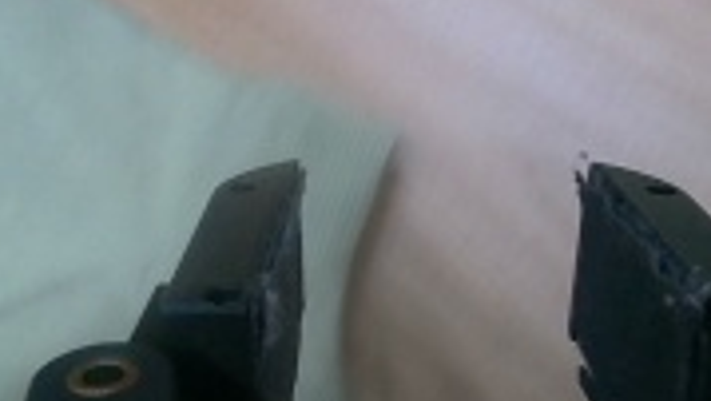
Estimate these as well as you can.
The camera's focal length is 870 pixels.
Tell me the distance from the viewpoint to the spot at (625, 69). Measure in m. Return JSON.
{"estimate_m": 0.154}

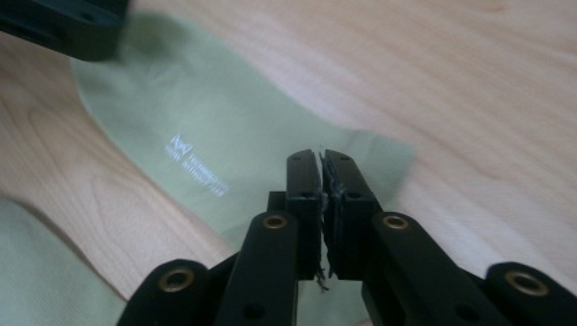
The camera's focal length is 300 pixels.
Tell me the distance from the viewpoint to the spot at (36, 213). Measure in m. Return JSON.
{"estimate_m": 0.141}

